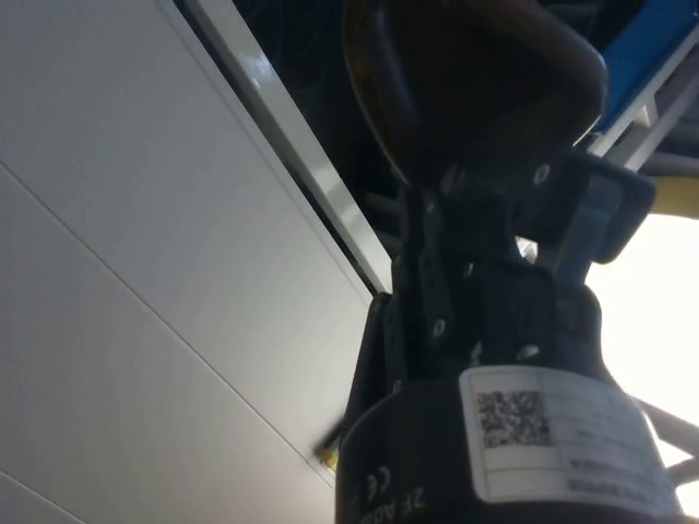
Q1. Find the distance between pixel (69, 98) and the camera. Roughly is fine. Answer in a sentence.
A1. The camera sees pixel (69, 98) at a depth of 106 cm.

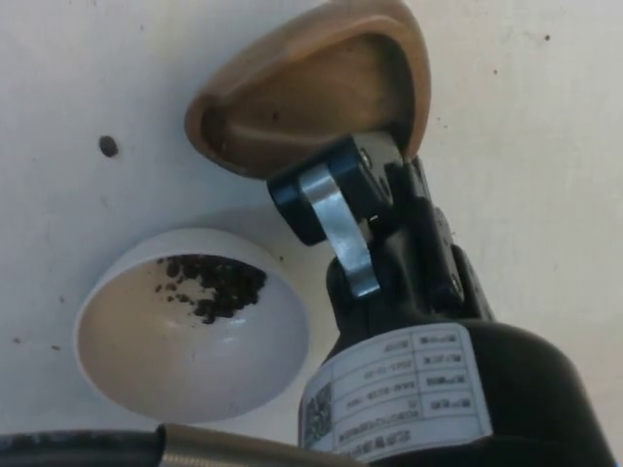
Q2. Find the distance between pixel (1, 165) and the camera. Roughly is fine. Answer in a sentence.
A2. The camera sees pixel (1, 165) at a depth of 29 cm.

